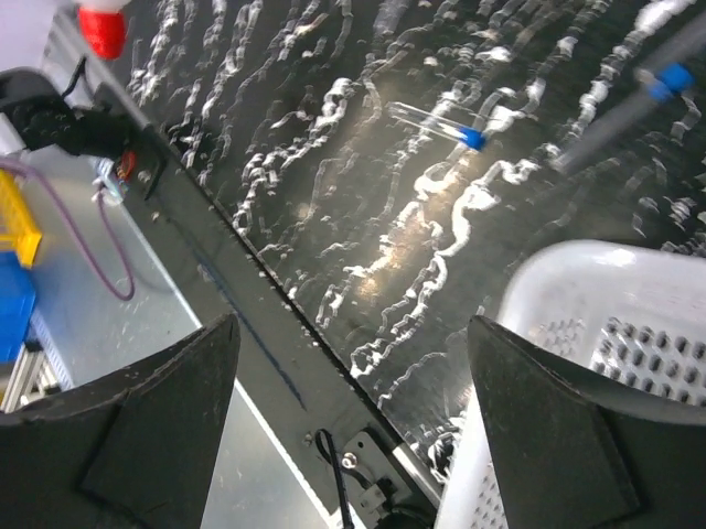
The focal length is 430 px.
Using clock directions with 12 straight ahead, is the white basket at x=619, y=309 nearer 9 o'clock or 3 o'clock for someone behind the camera facing the same way? 3 o'clock
Would you need to add to the white basket at x=619, y=309's x-coordinate to reach the centre's x? no
